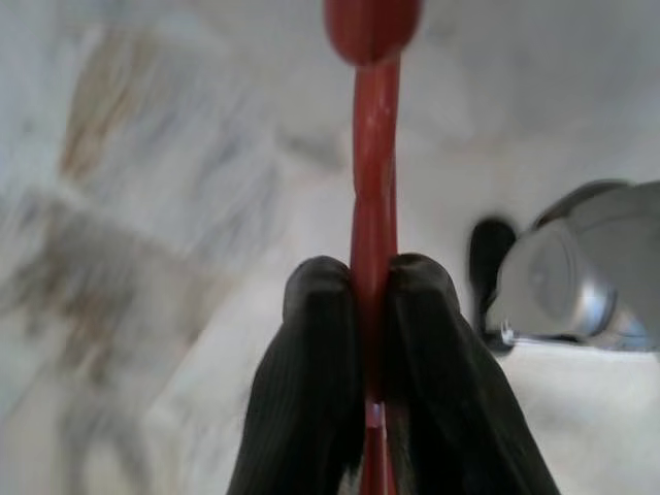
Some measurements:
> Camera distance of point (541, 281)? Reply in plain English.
About 27.6 cm from the camera.
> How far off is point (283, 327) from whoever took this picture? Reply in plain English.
Close to 7.5 cm.
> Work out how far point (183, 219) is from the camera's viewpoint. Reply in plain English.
Point (183, 219) sits about 71.5 cm away.
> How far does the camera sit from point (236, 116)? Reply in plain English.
The depth is 66.5 cm.
